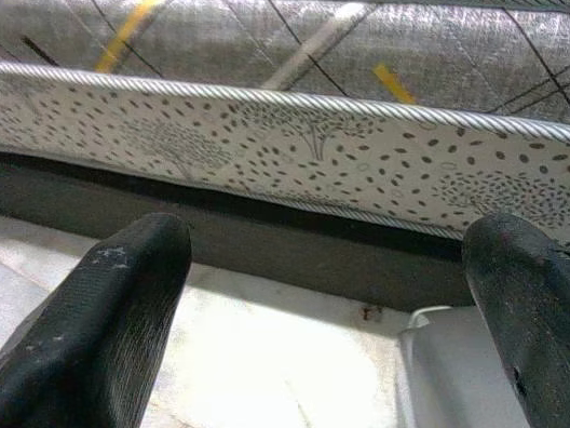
What distance separates point (382, 227) from the camera?
1: 0.424 meters 2: 0.169 meters 3: 0.672 meters 4: 0.268 meters
Answer:
1
camera to the pale floor at (267, 386) distance pls
1: 0.335 meters 2: 0.536 meters
Answer:
2
Is point (513, 58) set back farther from the camera than point (383, 383)?
1: Yes 2: No
Answer:
2
What depth would a depth sensor at the camera report for point (174, 272)?
1: 0.092 meters 2: 0.065 meters
Answer:
1
